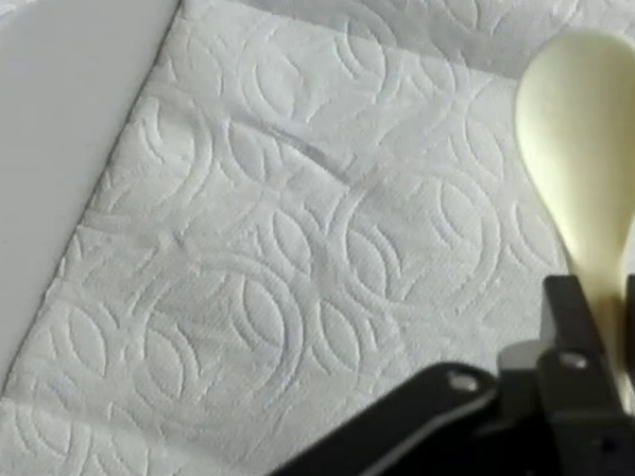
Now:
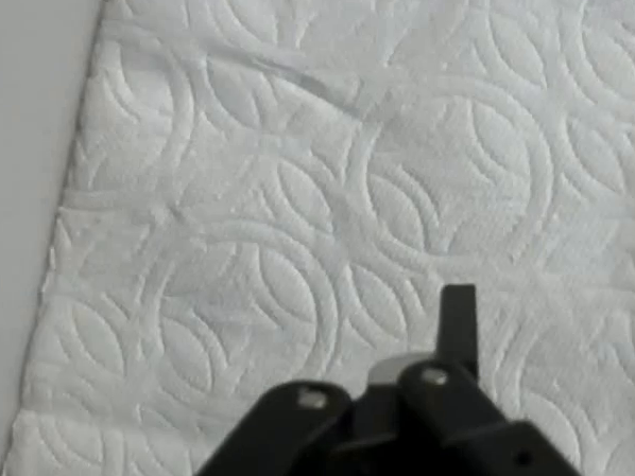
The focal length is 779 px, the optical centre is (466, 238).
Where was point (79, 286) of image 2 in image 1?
[80, 294]
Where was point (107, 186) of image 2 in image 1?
[124, 212]
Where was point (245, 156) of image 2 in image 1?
[248, 202]
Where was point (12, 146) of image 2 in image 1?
[47, 170]
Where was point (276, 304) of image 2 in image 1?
[252, 328]
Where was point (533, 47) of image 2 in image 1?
[496, 147]
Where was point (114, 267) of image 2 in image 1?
[115, 280]
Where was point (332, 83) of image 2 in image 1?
[330, 153]
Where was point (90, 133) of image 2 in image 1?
[119, 167]
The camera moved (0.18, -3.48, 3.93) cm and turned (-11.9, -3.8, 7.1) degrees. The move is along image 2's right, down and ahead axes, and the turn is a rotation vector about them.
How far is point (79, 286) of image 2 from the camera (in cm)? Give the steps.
Match in image 1: (80, 294)
Lens distortion: small
With the camera's turn undone = (80, 294) rotated by (11.9, 3.8, -7.1) degrees = (142, 176)
Shift in y = 176 - 286 = -110 px
Pixels from centre = 176 - 238 = -62 px
Depth = (focal length * move down - pixels from centre * move ahead) / shift = (779 * (-3.48) - (-62) * 3.93) / (-110) = (-2710.92 - (-243.66)) / (-110) = -2467.26 / (-110) = 22.4 cm
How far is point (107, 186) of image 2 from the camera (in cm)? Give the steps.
Match in image 1: (124, 212)
Lens distortion: small
With the camera's turn undone = (124, 212) rotated by (11.9, 3.8, -7.1) degrees = (166, 90)
Shift in y = 90 - 186 = -96 px
Pixels from centre = 90 - 238 = -148 px
Depth = (focal length * move down - pixels from centre * move ahead) / shift = (779 * (-3.48) - (-148) * 3.93) / (-96) = (-2710.92 - (-581.64)) / (-96) = -2129.28 / (-96) = 22.2 cm
